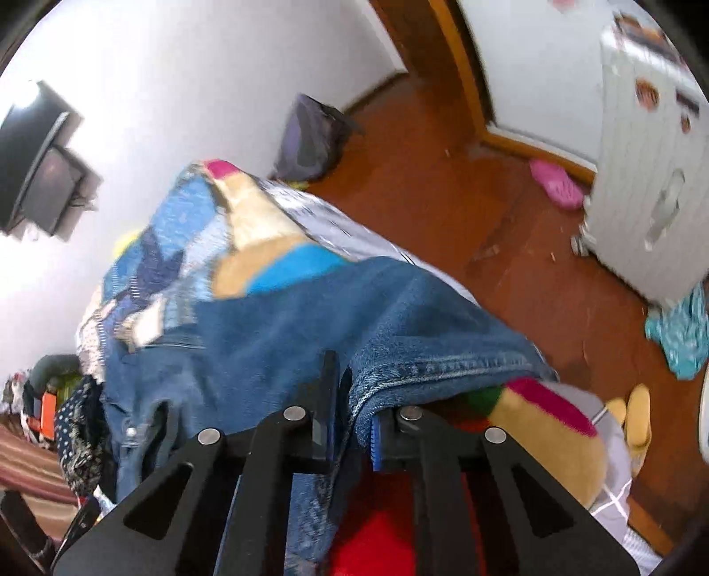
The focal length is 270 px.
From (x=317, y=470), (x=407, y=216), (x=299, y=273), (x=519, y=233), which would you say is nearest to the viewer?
(x=317, y=470)

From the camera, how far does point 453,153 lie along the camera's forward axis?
0.95 meters

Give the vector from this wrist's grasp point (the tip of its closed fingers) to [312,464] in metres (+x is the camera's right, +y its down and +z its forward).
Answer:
(-0.011, 0.011, -0.064)

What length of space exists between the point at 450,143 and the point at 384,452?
1222 millimetres

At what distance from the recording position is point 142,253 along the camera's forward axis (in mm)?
572

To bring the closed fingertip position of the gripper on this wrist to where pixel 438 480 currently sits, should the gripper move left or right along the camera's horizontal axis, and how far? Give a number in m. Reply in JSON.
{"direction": "right", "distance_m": 0.021}

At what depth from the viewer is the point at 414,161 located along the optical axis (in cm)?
103.3

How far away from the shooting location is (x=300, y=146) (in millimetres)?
1180

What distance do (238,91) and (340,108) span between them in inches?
26.25

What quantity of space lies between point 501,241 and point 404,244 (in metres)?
0.32

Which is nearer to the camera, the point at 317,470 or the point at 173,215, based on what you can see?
the point at 317,470

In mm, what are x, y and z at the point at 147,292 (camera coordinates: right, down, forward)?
(-471, -2, 523)

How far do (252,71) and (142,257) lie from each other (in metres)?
1.16

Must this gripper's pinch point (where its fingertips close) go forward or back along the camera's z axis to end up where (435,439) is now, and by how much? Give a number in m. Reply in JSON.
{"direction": "back", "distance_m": 0.064}

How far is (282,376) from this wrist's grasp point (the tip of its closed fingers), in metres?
0.05

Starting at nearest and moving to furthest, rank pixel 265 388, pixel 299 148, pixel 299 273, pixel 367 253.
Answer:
pixel 265 388 < pixel 299 273 < pixel 367 253 < pixel 299 148

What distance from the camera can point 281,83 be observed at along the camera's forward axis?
1.15 metres

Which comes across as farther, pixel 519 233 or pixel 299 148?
pixel 299 148

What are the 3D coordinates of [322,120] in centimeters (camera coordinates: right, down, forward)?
(-11.7, -84.2, 113.6)

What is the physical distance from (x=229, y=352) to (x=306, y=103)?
1.30 m

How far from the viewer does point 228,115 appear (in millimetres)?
1104

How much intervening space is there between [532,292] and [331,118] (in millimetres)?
1218

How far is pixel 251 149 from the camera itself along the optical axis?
51.08 inches

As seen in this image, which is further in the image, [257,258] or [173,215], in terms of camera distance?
[173,215]

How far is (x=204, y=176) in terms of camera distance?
24.41 inches

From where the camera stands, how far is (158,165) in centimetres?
102.4

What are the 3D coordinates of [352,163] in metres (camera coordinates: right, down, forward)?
(0.030, -0.633, 1.227)
